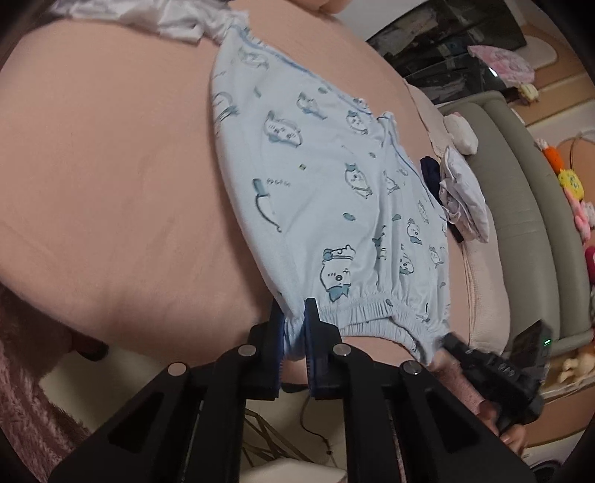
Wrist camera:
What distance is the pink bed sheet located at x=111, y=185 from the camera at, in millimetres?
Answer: The depth is 89 mm.
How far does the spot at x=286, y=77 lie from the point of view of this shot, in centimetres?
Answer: I'd say 19.8 cm.
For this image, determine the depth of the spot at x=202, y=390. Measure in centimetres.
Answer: 5.7 cm, roughly.
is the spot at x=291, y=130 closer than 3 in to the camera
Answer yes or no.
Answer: No
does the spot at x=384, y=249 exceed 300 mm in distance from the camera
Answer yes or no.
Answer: No
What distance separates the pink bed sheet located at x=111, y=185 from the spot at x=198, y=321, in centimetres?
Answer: 8.5 cm or so.
